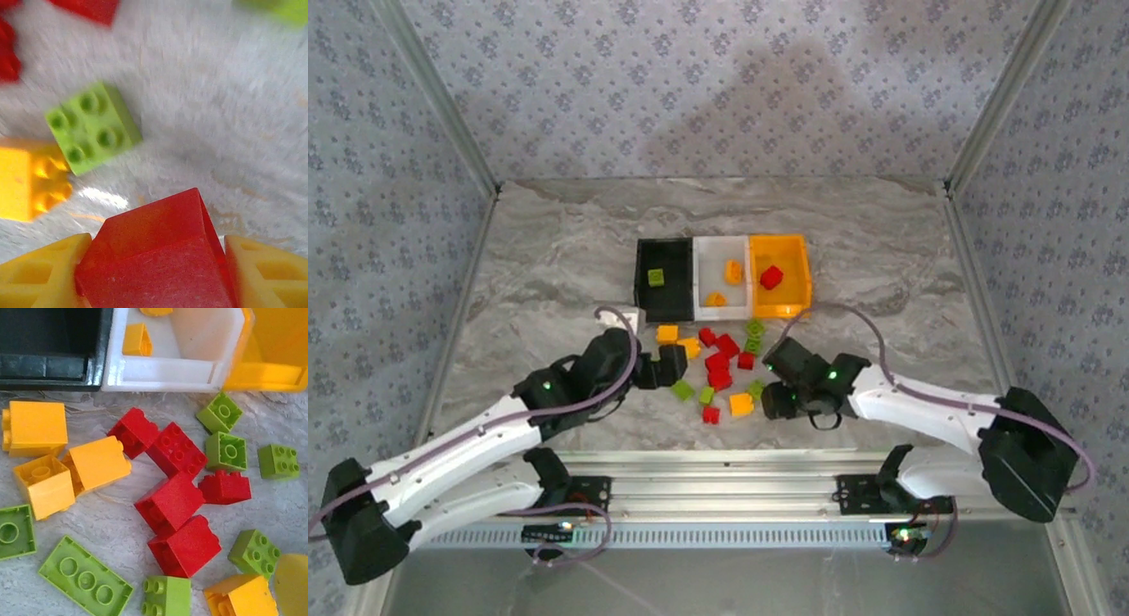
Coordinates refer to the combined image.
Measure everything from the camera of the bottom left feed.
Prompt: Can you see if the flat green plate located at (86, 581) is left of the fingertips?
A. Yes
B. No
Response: A

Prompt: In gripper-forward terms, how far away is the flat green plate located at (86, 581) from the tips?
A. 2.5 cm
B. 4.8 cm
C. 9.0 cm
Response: C

